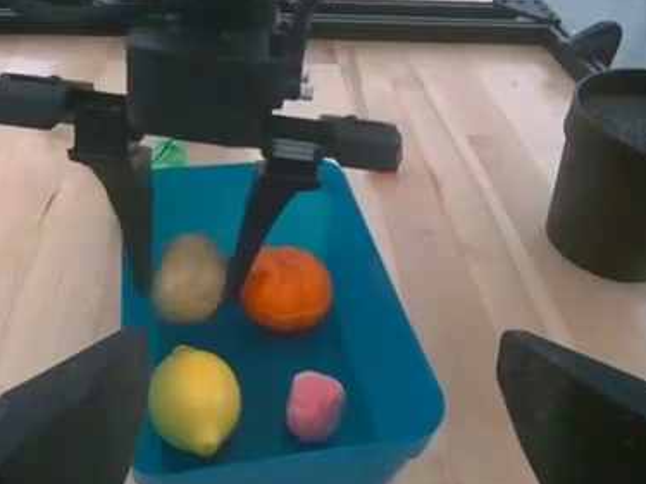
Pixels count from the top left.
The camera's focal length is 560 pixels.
Viewing this photo the right way up, on which side of the orange fruit at x=286, y=290 does the teal tupperware appear: left or right?
Right
To carry something from the teal tupperware over to the orange fruit at x=286, y=290, which direction in the camera image does the arm travel, right or left?
Left
